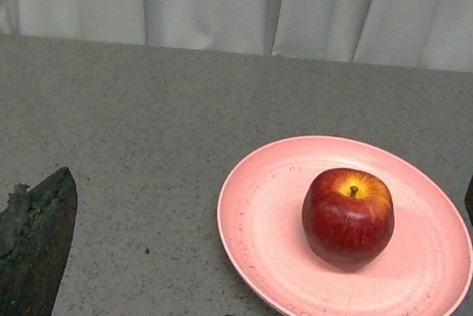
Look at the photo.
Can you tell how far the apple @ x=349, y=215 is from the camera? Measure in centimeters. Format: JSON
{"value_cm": 37.2}

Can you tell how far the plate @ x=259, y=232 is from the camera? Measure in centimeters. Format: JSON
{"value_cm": 43.5}

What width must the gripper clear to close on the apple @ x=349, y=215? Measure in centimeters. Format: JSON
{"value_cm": 7.4}

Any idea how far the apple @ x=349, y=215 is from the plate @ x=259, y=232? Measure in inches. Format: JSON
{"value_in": 3.8}

